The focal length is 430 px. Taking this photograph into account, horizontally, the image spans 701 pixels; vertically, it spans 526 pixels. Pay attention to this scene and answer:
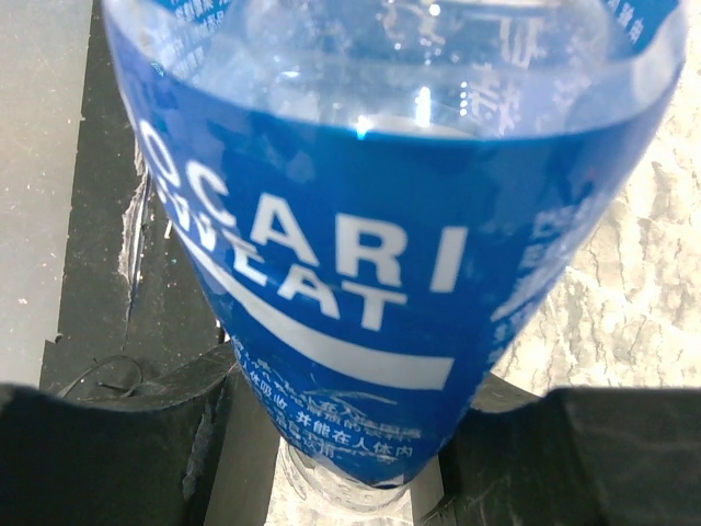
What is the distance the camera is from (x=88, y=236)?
0.272 metres

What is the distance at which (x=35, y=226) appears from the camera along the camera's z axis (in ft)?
0.921

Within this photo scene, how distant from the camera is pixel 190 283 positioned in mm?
260

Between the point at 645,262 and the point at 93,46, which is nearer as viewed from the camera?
the point at 645,262

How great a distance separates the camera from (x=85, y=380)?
0.906 ft

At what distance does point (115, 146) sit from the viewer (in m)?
0.264

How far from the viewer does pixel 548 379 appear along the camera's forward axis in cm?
22.0

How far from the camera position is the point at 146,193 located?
262 millimetres

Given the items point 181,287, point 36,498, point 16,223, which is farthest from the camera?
point 16,223

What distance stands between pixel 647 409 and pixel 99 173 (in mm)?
307

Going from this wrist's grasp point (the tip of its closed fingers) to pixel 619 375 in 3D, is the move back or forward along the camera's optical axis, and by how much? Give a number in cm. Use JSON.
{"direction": "forward", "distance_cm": 6.4}

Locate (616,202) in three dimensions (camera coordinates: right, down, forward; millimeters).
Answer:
(127, -29, 210)

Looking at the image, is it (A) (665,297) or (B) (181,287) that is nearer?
(A) (665,297)

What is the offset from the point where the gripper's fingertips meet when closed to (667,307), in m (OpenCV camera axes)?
(0.156, 0.004, 0.058)

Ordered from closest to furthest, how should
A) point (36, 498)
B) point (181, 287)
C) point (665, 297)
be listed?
point (36, 498) → point (665, 297) → point (181, 287)

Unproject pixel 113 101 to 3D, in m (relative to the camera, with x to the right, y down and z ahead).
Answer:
(-0.152, -0.099, 0.263)

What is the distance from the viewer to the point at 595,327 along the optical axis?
21.5 centimetres

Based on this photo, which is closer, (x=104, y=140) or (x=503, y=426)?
(x=503, y=426)

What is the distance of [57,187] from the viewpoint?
27.5cm

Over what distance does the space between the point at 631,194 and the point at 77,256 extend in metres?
0.323

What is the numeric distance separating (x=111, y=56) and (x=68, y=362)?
7.75 inches

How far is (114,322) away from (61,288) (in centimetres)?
4.5

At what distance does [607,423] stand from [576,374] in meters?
0.212

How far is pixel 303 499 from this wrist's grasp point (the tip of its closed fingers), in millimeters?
160

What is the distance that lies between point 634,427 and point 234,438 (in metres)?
0.049

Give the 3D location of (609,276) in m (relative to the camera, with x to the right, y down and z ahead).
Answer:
(0.125, 0.008, 0.212)

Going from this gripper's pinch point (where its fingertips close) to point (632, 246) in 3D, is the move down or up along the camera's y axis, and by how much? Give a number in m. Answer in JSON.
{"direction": "up", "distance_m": 0.026}
